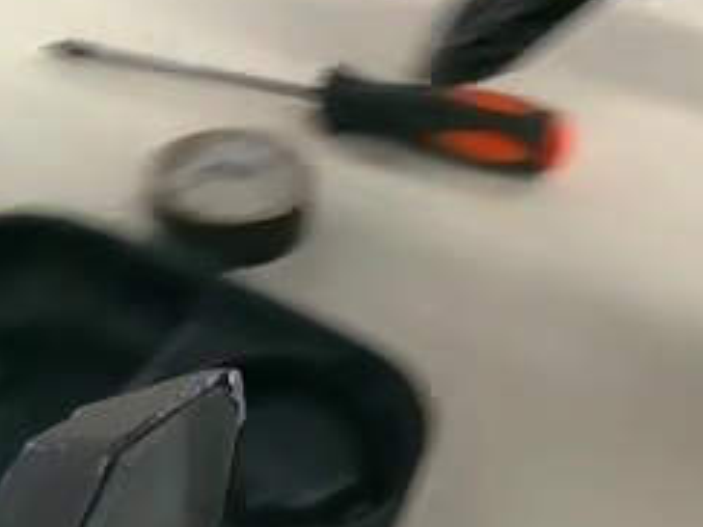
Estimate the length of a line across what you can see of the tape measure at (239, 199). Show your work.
True span ≈ 4.4 cm
Endpoints: (148, 199), (308, 199)
Span in pixels = 308 - 148 = 160 px
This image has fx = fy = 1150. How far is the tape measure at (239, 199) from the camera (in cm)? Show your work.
Depth = focal length * true span / span in pixels = 1150 * 4.4 / 160 = 31.6 cm
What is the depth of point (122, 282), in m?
0.277
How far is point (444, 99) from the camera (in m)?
0.369
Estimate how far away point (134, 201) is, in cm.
31.9
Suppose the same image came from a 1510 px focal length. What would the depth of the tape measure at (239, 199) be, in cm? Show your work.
Depth = focal length * true span / span in pixels = 1510 * 4.4 / 160 = 41.5 cm
